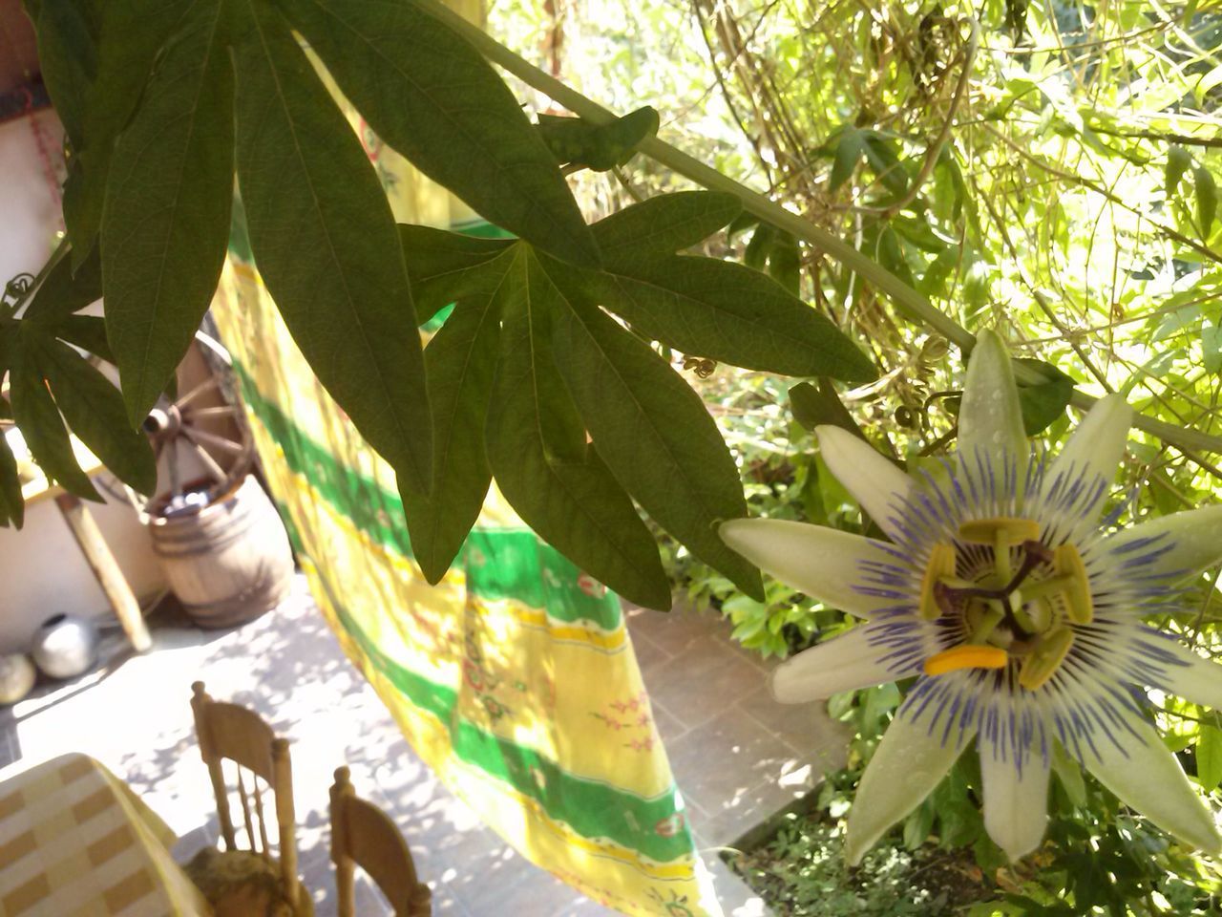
- closer: the large green leaf @ column 561, row 451 or the white flower petal @ column 810, row 559: The white flower petal
- the point at column 391, row 377 depth estimate: 0.283 metres
- camera-to-point at column 895, row 663 distance: 0.294 metres
- the point at column 404, row 25 distance to camera: 0.304 metres
- the point at column 1085, row 485 depth: 0.290 metres
- true distance the large green leaf @ column 561, row 451 to the white flower petal @ column 810, row 559: 0.068 metres
